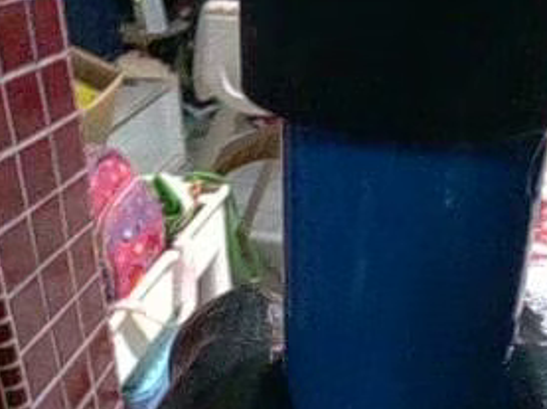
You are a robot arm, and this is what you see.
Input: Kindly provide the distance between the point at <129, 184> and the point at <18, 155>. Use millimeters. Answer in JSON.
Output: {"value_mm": 376}
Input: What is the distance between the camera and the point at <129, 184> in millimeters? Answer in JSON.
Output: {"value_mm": 990}
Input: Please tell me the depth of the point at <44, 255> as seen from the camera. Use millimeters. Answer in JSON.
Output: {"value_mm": 652}
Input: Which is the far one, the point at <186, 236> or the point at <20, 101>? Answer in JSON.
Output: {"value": "point at <186, 236>"}
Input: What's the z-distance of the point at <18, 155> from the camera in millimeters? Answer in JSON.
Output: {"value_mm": 614}
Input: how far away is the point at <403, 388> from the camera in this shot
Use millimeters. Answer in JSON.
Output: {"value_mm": 62}
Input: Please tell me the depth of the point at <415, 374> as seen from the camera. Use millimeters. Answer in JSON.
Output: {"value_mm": 62}
